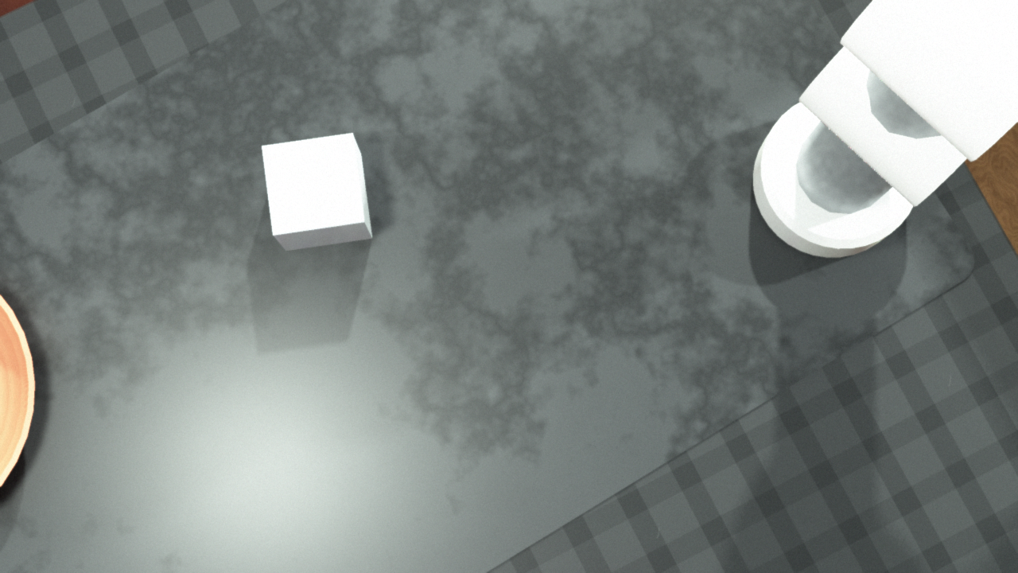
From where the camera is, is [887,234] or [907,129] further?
[887,234]

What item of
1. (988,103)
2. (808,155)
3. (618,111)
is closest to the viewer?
(988,103)

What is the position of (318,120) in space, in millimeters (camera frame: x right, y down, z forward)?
(-102, -89, 823)

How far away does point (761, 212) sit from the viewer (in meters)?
0.81

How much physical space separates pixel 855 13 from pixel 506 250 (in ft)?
0.76

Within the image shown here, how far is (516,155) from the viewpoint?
82.0cm

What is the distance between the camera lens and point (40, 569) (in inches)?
30.99

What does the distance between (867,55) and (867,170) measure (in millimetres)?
124

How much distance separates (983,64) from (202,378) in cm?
43.5

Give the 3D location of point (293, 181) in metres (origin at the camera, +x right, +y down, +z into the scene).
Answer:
(-0.108, -0.053, 0.770)

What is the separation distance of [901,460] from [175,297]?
38.9 centimetres

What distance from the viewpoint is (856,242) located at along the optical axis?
0.78 metres

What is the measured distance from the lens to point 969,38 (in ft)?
1.80

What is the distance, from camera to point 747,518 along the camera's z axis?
2.599ft

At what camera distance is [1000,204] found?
123.6 cm

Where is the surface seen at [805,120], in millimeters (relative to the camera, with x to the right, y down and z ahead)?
(152, -85, 787)

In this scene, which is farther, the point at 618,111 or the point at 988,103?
the point at 618,111

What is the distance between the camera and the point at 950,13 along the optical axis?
549 millimetres

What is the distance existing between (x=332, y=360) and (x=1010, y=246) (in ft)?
1.19

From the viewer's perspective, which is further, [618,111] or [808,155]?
[618,111]

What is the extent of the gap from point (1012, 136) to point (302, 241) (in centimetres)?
61.1

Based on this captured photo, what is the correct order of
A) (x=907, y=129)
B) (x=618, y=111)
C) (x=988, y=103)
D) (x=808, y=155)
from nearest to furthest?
(x=988, y=103) < (x=907, y=129) < (x=808, y=155) < (x=618, y=111)

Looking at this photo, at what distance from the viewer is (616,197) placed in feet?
2.68
